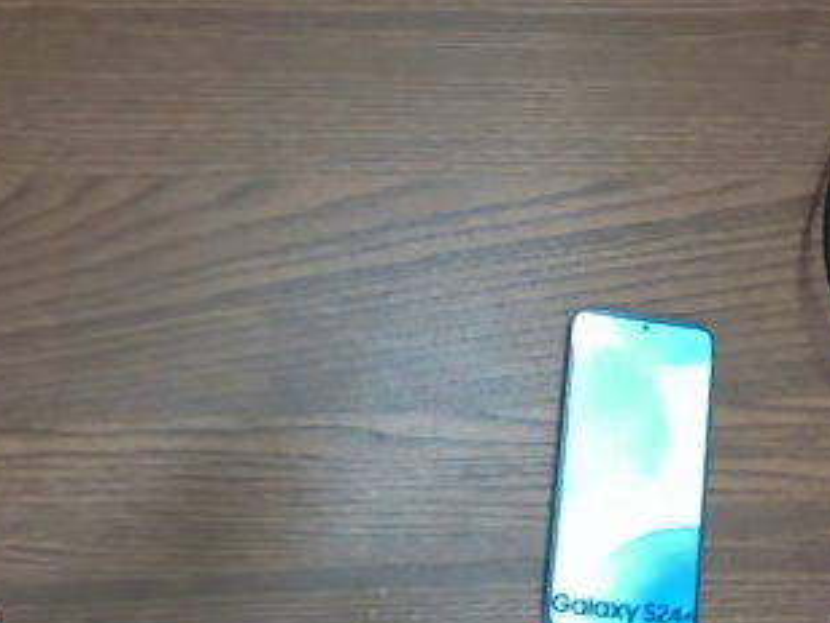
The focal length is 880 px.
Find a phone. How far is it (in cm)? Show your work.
Position in the image: (637, 395)
Endpoints: (558, 470), (705, 482)
Size in pixels = sqrt((705 - 558)**2 + (482 - 470)**2) = 147 px
True size ~ 7.5 cm
Depth = focal length * true size / size in pixels = 880 * 7.5 / 147 = 44.9 cm
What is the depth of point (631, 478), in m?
0.434
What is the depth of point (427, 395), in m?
0.433
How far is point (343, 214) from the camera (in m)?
0.441
